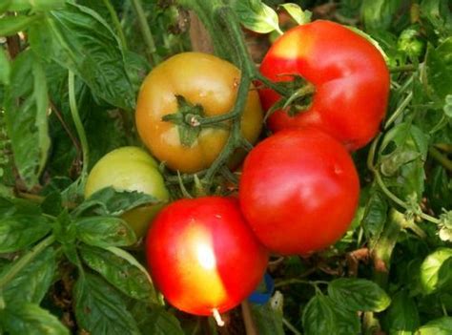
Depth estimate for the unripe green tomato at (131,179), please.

72.6 cm

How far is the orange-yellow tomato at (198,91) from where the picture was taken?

72.8 cm

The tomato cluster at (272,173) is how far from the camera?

69.2 cm

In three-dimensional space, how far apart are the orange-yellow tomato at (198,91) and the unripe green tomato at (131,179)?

6.1 cm

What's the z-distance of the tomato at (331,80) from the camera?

72.9 cm

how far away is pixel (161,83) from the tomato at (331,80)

9.4 cm

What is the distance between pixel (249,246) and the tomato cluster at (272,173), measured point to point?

4.3 cm

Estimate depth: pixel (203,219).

69.8 cm

